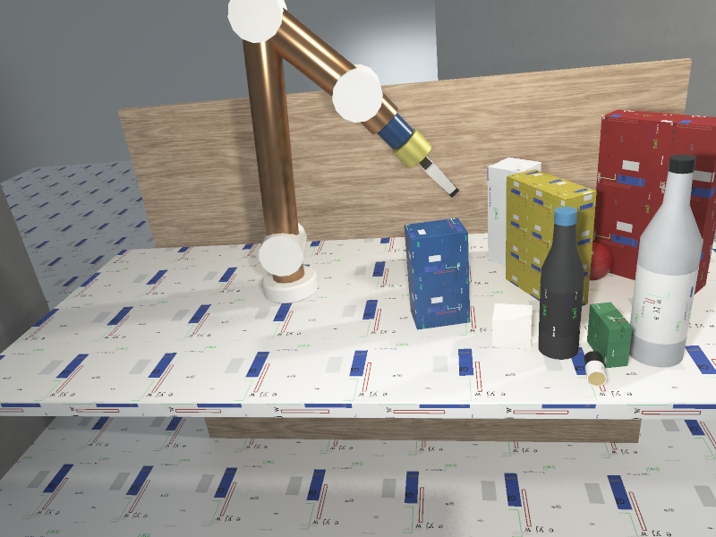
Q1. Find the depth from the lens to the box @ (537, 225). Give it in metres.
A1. 0.986 m

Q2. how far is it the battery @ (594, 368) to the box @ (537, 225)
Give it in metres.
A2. 0.277 m

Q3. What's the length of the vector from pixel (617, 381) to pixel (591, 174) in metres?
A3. 0.748 m

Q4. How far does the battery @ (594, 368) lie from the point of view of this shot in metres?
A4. 0.811 m

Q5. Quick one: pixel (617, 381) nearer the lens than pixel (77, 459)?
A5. yep

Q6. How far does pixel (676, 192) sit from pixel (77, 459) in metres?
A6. 1.979 m

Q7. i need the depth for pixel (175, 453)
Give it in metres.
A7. 1.940 m

